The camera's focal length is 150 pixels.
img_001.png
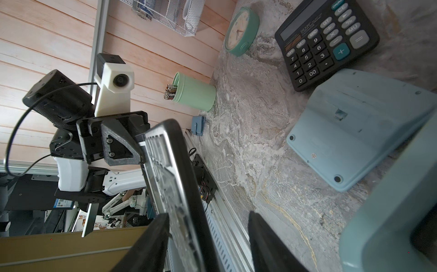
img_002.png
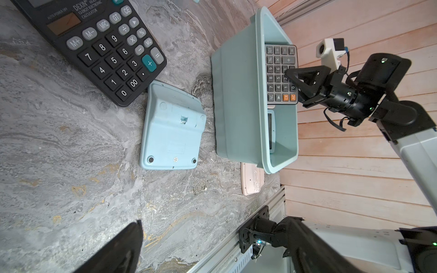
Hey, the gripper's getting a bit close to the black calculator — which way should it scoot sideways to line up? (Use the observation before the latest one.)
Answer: right
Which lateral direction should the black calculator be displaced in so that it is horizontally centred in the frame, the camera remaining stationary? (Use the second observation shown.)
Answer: right
